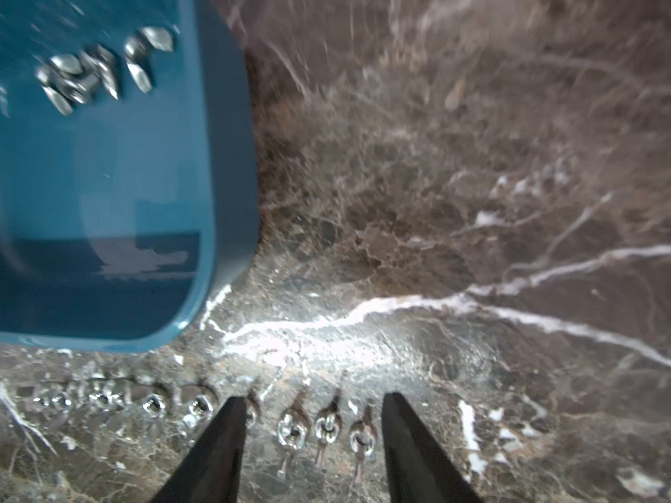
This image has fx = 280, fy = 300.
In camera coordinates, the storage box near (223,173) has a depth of 10.4 cm.
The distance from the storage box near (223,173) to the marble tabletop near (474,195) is 11.5 cm.
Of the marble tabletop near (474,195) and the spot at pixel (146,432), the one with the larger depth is the spot at pixel (146,432).
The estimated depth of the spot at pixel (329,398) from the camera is 17.0 cm.
